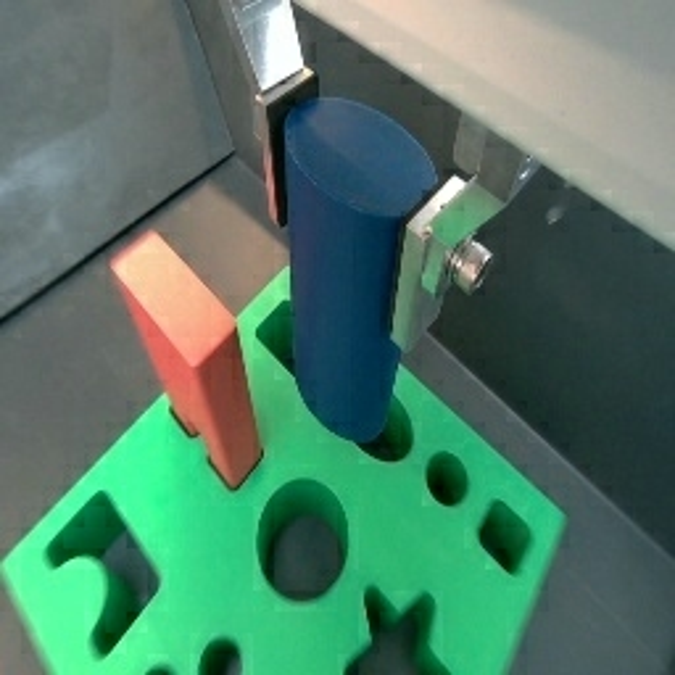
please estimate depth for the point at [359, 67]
roughly 32.1 cm
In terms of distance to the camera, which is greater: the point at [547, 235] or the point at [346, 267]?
the point at [547, 235]
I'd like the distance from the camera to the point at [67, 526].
roughly 23.6 cm
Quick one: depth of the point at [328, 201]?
roughly 12.4 cm
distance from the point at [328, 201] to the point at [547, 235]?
roughly 20.8 cm
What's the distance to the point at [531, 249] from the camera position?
roughly 28.2 cm
